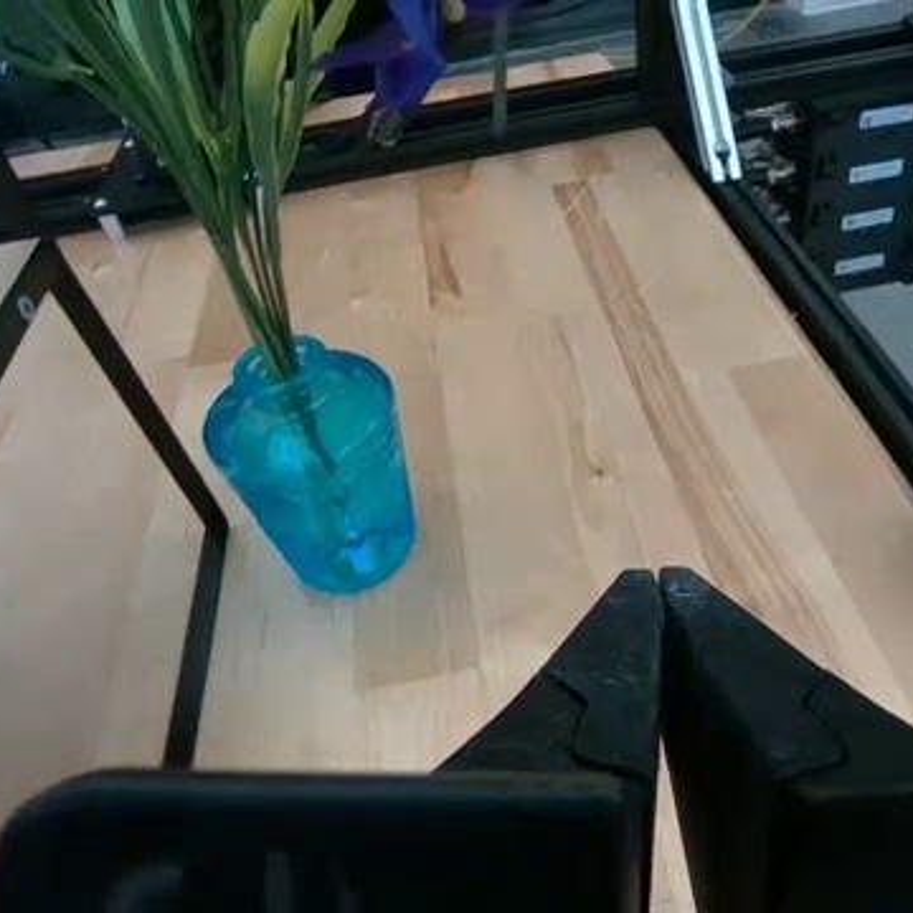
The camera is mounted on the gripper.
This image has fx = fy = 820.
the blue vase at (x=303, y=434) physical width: 6 centimeters
